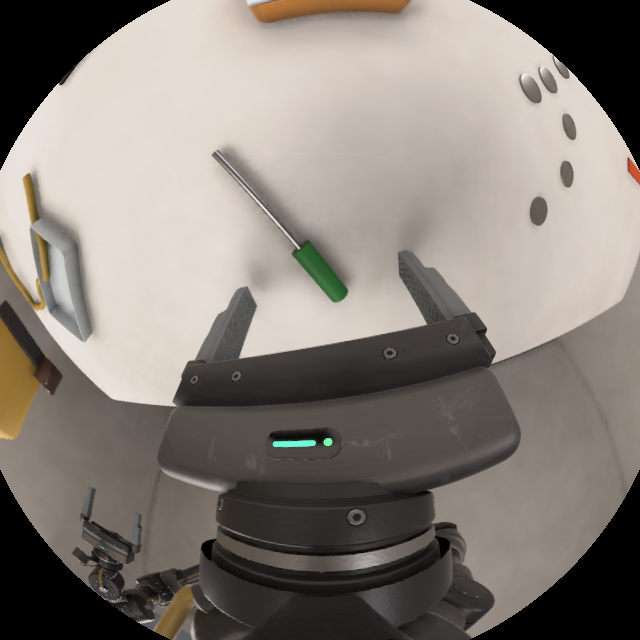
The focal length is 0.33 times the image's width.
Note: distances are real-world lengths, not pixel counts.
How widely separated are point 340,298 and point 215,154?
0.447 ft

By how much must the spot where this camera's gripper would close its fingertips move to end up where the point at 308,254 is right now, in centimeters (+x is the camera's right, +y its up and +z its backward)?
(-0.9, 1.4, 1.3)

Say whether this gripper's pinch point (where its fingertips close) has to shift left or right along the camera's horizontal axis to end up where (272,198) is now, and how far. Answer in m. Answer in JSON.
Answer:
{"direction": "left", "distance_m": 0.034}

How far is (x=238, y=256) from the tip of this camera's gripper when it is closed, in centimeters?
6.8

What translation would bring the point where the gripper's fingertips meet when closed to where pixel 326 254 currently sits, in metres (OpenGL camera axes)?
(0.003, 0.019, -0.003)

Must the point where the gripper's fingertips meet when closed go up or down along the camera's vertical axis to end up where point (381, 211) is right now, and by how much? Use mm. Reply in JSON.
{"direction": "up", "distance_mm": 46}

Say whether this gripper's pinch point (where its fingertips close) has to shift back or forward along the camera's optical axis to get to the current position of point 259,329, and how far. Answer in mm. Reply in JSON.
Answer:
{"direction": "forward", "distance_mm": 52}

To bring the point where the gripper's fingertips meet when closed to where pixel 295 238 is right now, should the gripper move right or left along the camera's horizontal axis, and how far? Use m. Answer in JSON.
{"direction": "left", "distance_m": 0.018}

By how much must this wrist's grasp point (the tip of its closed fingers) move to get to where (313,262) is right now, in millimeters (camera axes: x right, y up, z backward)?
(-6, 10, 9)

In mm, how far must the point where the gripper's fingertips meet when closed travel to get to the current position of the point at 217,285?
93

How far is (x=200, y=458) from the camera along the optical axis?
0.045 meters

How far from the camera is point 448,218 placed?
0.424ft

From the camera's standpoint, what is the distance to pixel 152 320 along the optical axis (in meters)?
0.195

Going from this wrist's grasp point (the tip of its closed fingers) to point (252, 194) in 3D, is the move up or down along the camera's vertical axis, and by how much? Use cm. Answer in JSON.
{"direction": "up", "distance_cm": 5.0}

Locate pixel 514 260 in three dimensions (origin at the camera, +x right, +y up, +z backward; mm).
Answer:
(195, 60, -144)

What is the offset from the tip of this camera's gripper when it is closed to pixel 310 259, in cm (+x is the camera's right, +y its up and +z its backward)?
(-0.8, 1.2, 1.0)

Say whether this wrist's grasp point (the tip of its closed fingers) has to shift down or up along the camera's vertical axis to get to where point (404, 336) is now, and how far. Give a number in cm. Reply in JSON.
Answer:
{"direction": "down", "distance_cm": 3.4}

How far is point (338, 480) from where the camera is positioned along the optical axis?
1.42 inches
